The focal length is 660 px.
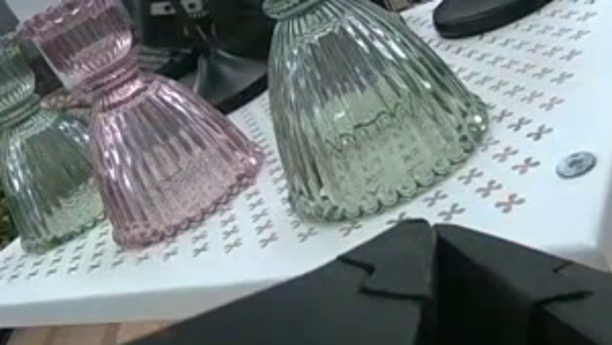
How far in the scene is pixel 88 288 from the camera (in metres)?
0.253

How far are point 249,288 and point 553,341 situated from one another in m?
0.140

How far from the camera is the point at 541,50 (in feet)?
0.737

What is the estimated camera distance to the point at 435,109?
0.183 meters

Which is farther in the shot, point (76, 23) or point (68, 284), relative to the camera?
point (68, 284)

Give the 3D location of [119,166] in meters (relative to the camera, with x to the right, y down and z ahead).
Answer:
(-0.069, -0.003, 0.256)

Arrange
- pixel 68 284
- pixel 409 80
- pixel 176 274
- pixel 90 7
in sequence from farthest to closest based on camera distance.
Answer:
pixel 68 284 > pixel 90 7 > pixel 176 274 > pixel 409 80

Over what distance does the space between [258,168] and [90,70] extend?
0.072m

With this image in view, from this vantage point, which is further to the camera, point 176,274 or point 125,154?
point 125,154

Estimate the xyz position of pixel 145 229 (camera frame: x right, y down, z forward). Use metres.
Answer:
(-0.058, 0.021, 0.253)

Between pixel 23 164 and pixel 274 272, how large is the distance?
18.9 centimetres

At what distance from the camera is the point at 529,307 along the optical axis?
68 mm

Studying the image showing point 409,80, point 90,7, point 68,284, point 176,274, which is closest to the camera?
point 409,80

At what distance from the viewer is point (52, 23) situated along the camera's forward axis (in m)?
0.241

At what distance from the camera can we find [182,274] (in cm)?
21.9

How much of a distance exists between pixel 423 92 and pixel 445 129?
12 millimetres

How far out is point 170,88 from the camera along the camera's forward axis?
10.36 inches

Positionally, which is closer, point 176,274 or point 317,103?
point 317,103

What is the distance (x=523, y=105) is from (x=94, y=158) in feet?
0.535

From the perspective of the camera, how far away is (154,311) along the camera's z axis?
227mm

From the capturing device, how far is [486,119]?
0.634ft

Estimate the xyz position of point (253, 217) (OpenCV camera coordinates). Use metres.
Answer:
(-0.017, 0.015, 0.229)

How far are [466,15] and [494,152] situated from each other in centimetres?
11.7
